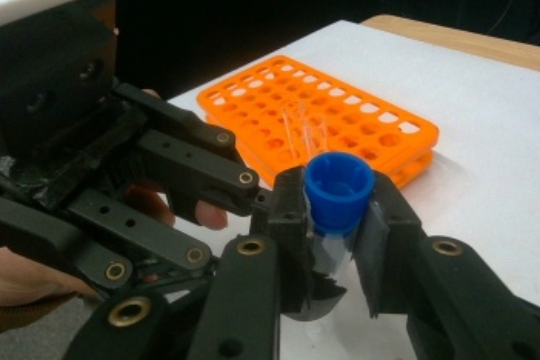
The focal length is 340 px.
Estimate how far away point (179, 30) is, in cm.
95.4
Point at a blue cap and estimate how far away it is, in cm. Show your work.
Pixel: (340, 179)
Edges: (340, 153), (340, 233)
Size in the image = 233 - 153 = 80 px
Real size ≈ 2.3 cm
Distance from the camera = focal length × real size / size in the image = 340 × 2.3 / 80 = 9.8 cm
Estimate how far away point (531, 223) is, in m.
0.238
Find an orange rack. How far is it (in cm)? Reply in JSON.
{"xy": [373, 130], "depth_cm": 28.3}
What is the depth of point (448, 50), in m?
0.444
